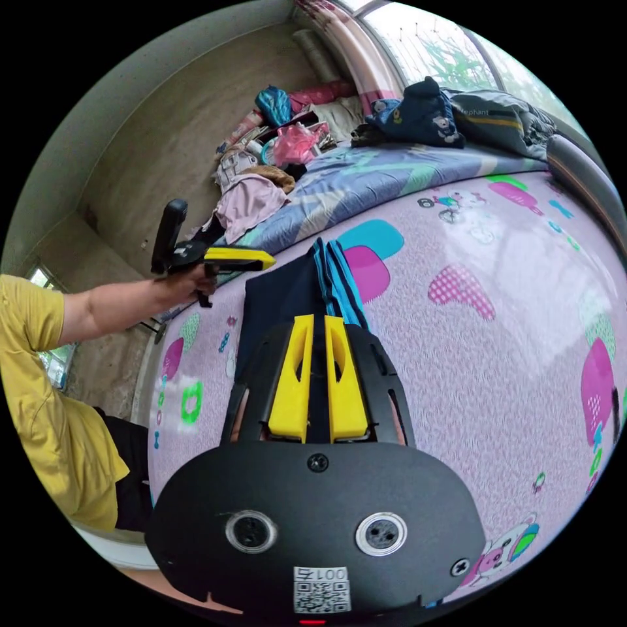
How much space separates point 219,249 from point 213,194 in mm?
3076

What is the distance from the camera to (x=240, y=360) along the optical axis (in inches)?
12.77

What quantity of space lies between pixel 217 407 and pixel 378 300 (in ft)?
1.14

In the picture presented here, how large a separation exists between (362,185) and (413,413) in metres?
0.51

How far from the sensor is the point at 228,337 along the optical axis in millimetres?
388

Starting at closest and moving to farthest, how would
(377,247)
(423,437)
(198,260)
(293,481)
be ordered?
(293,481) → (423,437) → (198,260) → (377,247)

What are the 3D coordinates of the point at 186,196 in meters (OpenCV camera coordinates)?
(-2.058, -1.949, 2.091)

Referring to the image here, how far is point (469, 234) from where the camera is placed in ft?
0.82

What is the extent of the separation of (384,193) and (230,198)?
62.2 cm

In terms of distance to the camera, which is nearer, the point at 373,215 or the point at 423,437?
the point at 423,437

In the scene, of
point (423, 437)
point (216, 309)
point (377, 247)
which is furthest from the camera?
point (216, 309)

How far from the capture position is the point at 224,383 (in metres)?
0.32

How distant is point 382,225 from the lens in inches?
14.10

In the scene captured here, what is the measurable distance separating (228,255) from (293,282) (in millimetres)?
156

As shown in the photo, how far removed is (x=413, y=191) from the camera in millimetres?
372

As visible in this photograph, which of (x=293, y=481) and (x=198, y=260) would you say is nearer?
(x=293, y=481)

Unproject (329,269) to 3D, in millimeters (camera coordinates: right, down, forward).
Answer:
(26, -92, 334)

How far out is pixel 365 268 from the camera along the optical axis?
0.32m

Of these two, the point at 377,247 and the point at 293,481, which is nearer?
the point at 293,481

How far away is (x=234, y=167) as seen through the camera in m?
1.16

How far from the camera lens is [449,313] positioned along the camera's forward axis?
211 millimetres

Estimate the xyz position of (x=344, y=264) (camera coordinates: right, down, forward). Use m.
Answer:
(0.054, -0.100, 0.328)

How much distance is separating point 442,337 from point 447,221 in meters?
0.27
